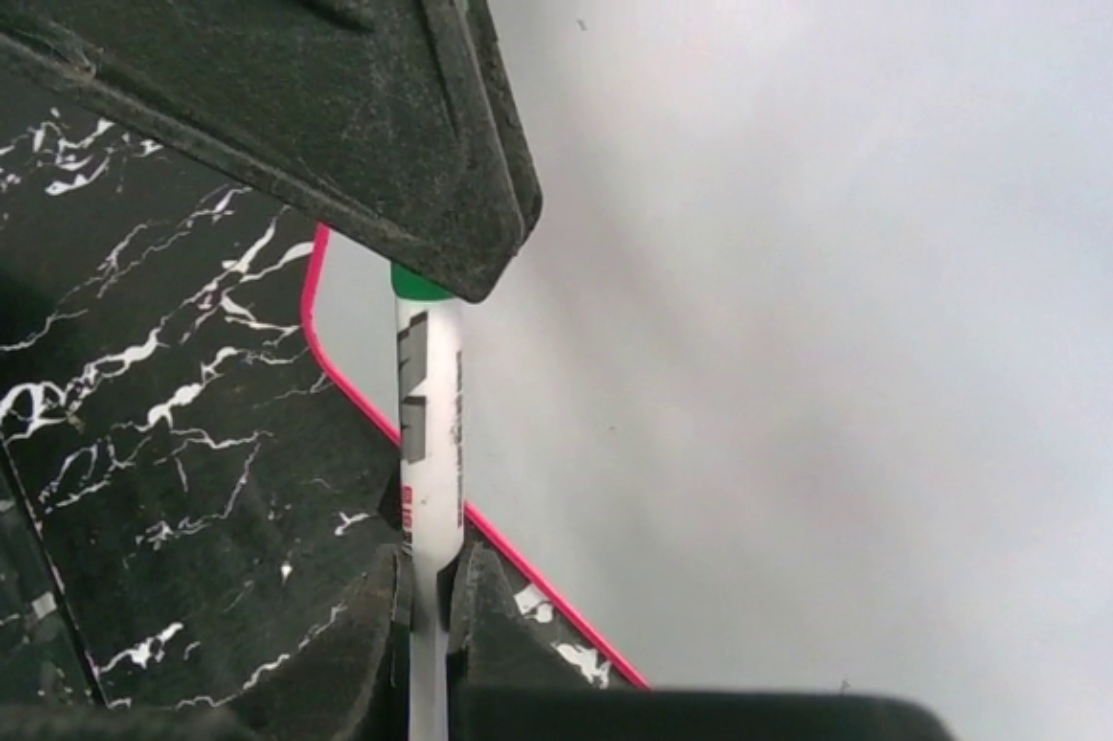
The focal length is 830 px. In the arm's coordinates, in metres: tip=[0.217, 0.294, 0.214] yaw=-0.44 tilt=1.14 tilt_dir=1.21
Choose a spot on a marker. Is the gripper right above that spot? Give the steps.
Marker: pixel (430, 307)
Spot straight below the gripper: (540, 636)
Gap right in the image ≈ 0.006 m, after correcting for the viewing angle (in raw pixels, the point is left of the landing spot)
Gap up in the image ≈ 0.032 m
Image right, in the arm's axes = (cos(yaw), sin(yaw)) = (cos(-0.44), sin(-0.44)) = (0.905, -0.426)
Image up, in the arm's axes = (-sin(yaw), cos(yaw)) = (0.426, 0.905)
Move = gap right × image right + gap up × image up = 0.006 × (0.905, -0.426) + 0.032 × (0.426, 0.905) = (0.019, 0.026) m
Goal = tip + move = (0.217, 0.294) + (0.019, 0.026) = (0.236, 0.320) m
Distance to move = √(0.019² + 0.026²) = 0.032 m
Lined up (within 0.02 m)? 0.032 ≥ 0.02, so no
